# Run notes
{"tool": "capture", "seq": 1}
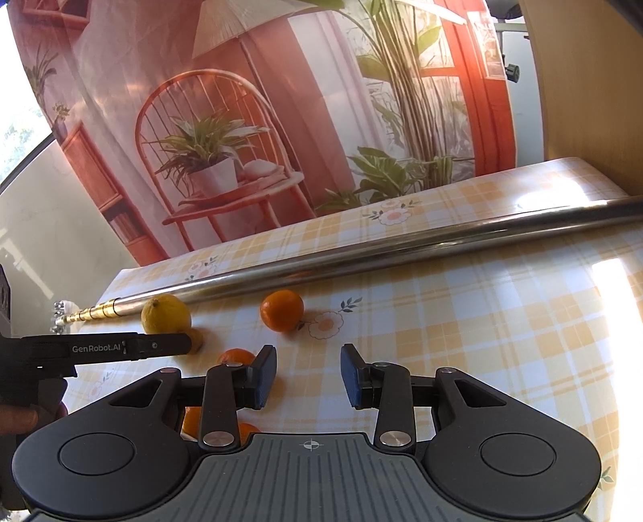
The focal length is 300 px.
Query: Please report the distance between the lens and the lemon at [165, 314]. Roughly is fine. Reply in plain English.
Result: Close to 28 centimetres.
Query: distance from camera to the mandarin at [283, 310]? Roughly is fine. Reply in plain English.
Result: It's about 25 centimetres away.
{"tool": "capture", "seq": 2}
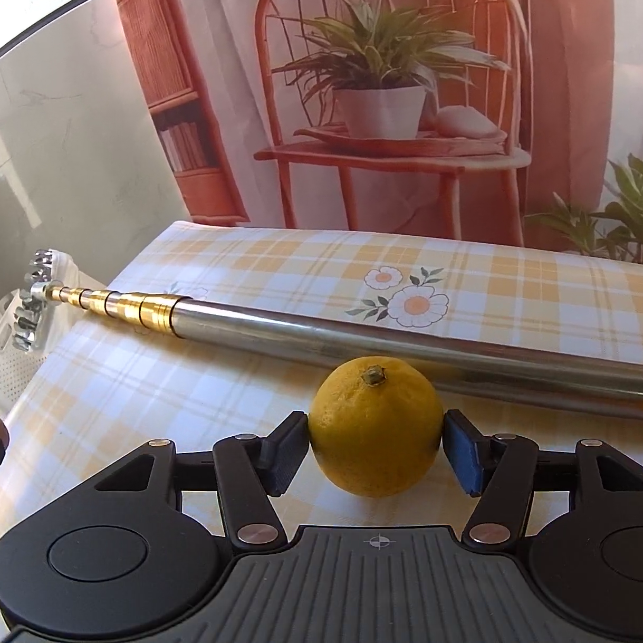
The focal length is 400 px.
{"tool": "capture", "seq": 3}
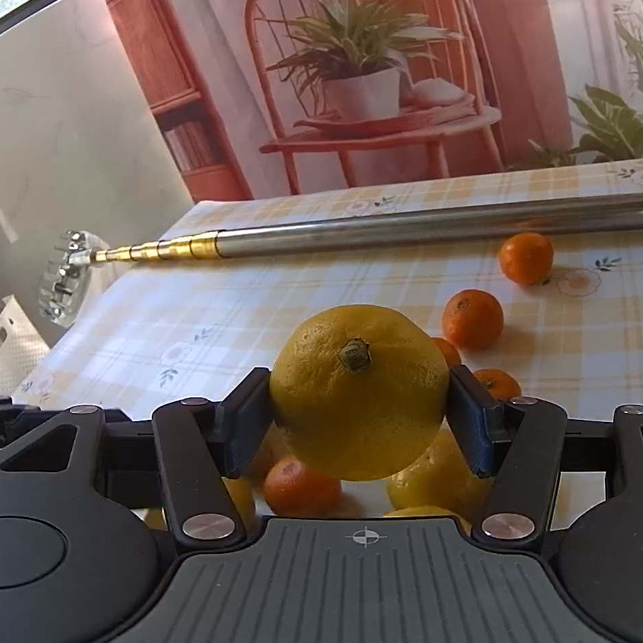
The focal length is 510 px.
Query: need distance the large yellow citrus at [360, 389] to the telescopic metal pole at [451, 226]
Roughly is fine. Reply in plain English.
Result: My estimate is 31 centimetres.
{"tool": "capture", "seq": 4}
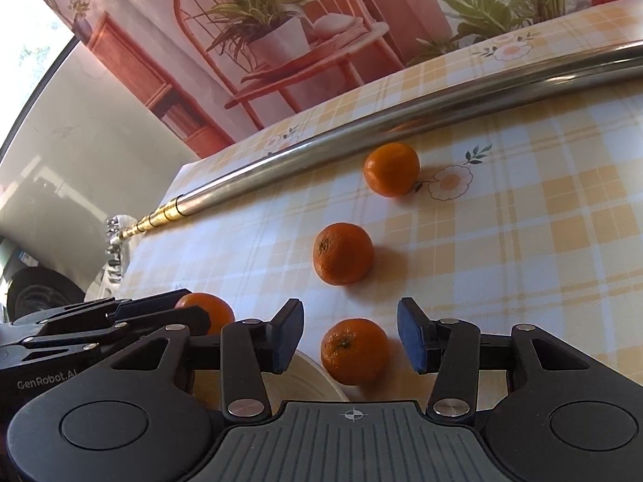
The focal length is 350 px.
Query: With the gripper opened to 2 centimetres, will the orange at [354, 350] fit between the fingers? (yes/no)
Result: no
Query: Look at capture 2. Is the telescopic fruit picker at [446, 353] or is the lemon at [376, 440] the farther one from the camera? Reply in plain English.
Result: Farther: the telescopic fruit picker
